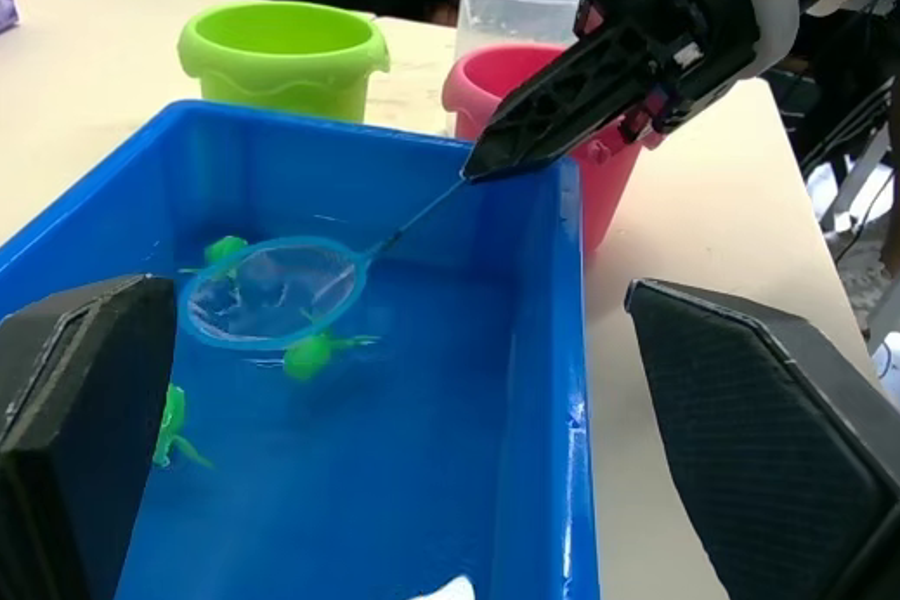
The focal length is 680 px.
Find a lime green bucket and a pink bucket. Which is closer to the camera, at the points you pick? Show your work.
Lime green bucket: pixel (304, 58), depth ~ 33.6 cm
Pink bucket: pixel (600, 165), depth ~ 27.1 cm
Depths: 27.1 < 33.6
Answer: pink bucket
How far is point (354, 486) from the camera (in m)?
0.225
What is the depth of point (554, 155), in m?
0.249
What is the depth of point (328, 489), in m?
0.223
